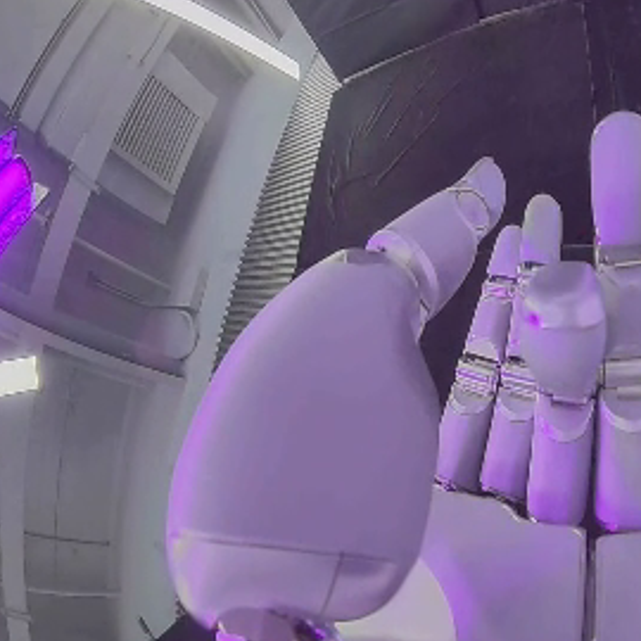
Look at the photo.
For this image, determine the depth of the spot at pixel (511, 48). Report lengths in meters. Estimated at 0.809 meters.
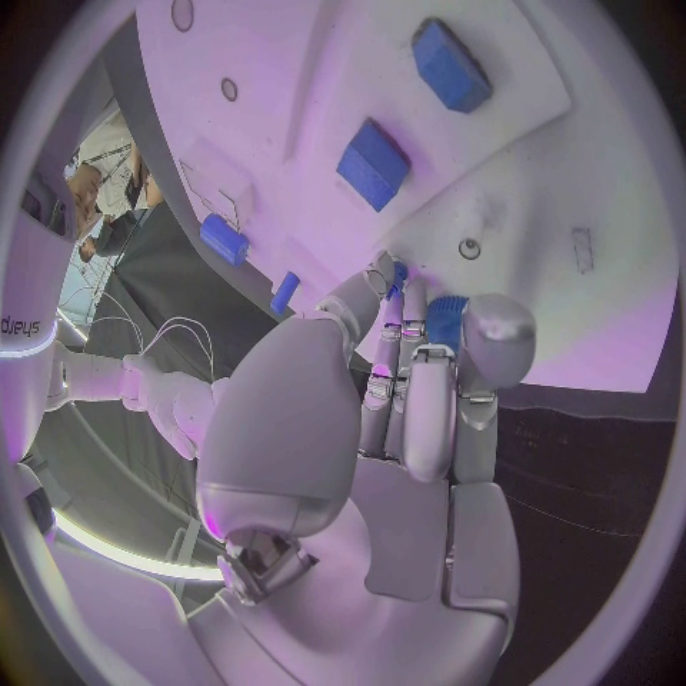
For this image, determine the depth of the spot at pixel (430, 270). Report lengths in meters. Estimated at 0.102 meters.
